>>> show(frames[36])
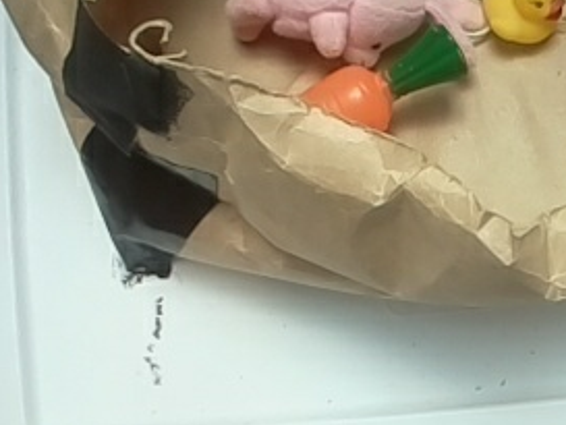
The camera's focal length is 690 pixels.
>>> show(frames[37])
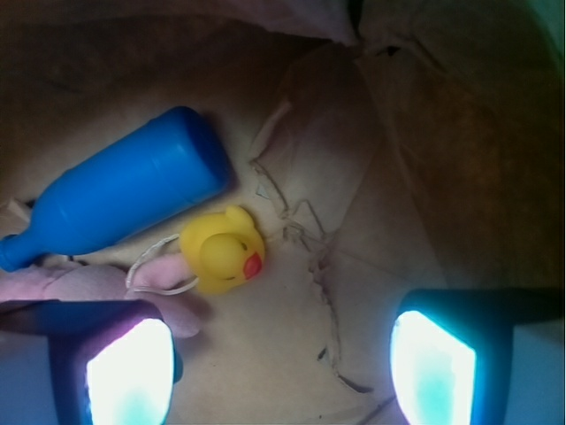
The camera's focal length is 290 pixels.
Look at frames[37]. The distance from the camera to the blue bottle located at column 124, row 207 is 10.1 centimetres.
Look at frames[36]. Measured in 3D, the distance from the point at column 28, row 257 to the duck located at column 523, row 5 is 23.0 centimetres.
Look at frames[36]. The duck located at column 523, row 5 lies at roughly 27.2 centimetres from the camera.
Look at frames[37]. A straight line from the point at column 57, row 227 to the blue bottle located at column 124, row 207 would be 2.9 centimetres long.
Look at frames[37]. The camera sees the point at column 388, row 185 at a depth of 11.8 centimetres.
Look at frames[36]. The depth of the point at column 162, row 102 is 20.8 centimetres.
